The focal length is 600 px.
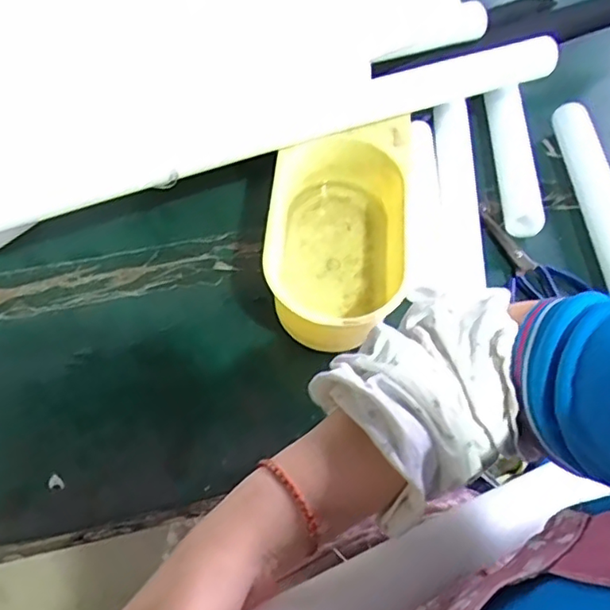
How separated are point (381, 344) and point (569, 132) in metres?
0.593

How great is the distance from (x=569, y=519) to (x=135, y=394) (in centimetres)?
43.6

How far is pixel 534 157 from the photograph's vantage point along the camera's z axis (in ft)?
2.466

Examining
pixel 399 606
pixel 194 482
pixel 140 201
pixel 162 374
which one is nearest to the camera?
pixel 399 606

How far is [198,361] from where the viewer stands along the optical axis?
0.625 metres

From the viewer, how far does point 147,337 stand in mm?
637

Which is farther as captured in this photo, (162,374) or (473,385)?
(162,374)

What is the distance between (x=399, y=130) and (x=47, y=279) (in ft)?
1.412

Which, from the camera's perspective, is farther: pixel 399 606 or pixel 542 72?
pixel 542 72

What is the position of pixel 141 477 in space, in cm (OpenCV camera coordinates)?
(-15.2, 16.1, 55.7)

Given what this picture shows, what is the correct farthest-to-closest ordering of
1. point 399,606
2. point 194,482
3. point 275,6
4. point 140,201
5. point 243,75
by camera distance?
point 243,75 > point 275,6 > point 140,201 > point 194,482 > point 399,606

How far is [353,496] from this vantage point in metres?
0.317

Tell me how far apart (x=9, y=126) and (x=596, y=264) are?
0.955 metres

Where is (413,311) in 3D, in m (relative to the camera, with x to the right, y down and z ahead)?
(0.068, 0.004, 0.375)

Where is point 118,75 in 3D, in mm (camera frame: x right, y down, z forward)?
(-310, -382, 993)

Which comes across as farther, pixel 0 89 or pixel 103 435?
pixel 0 89

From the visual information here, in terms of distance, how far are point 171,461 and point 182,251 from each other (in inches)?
10.03

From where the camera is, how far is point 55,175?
108.0 centimetres

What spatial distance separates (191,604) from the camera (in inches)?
10.70

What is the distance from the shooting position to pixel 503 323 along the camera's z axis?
350 millimetres

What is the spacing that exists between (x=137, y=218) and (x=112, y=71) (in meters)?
0.421

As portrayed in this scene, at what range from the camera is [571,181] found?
76.1cm

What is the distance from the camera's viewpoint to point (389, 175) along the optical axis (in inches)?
25.95
